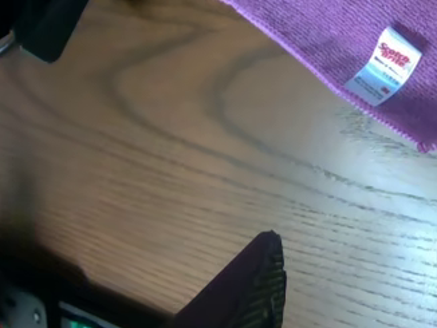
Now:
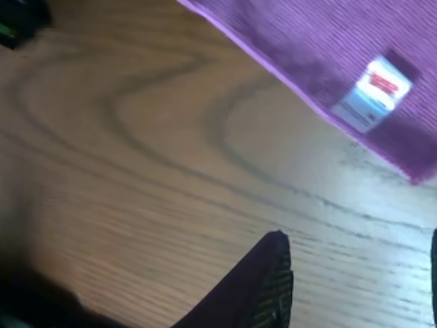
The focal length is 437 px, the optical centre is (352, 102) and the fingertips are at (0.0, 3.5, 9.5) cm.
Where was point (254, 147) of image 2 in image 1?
[255, 118]
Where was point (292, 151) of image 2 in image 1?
[294, 122]
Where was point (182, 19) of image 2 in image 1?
out of view
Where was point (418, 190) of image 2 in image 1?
[424, 161]
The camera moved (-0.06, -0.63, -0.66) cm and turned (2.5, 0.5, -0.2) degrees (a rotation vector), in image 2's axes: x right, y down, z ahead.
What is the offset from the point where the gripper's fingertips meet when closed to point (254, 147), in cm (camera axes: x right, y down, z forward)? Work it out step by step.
Match in image 1: (255, 118)
Lens distortion: small
Without the rotation = (255, 118) rotated by (-2.5, -0.5, 0.2) degrees = (251, 137)
Shift in y = 137 - 147 = -10 px
Pixels from centre = 137 - 102 = 35 px
Depth = (focal length * move down - pixels from centre * move ahead) / shift = (437 * (-0.63) - 35 * (-0.66)) / (-10) = (-275.31 - (-23.1)) / (-10) = -252.21 / (-10) = 25.2 cm
Right of the camera = (x - centre x) * depth / focal length = (254 - 352) * 25.2 / 437 = -5.7 cm
Down from the camera = (y - centre y) * depth / focal length = (147 - 102) * 25.2 / 437 = 2.6 cm
Offset = (right, down, depth) - fingertips = (-5.7, 2.6, 25.2) - (0.0, 3.5, 9.5) = (-5.7, -0.9, 15.7) cm
Between the fingers? no
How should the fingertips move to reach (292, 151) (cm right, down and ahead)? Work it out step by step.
Match in image 1: (294, 122)
Lens distortion: small
Without the rotation = (294, 122) rotated by (-2.5, -0.5, 0.2) degrees = (290, 141)
Shift in y = 141 - 151 = -10 px
Pixels from centre = 141 - 102 = 39 px
Depth = (focal length * move down - pixels from centre * move ahead) / shift = (437 * (-0.63) - 39 * (-0.66)) / (-10) = (-275.31 - (-25.74)) / (-10) = -249.57 / (-10) = 25.0 cm
Right of the camera = (x - centre x) * depth / focal length = (292 - 352) * 25.0 / 437 = -3.4 cm
Down from the camera = (y - centre y) * depth / focal length = (151 - 102) * 25.0 / 437 = 2.8 cm
Offset = (right, down, depth) - fingertips = (-3.4, 2.8, 25.0) - (0.0, 3.5, 9.5) = (-3.4, -0.7, 15.5) cm
Between the fingers? no
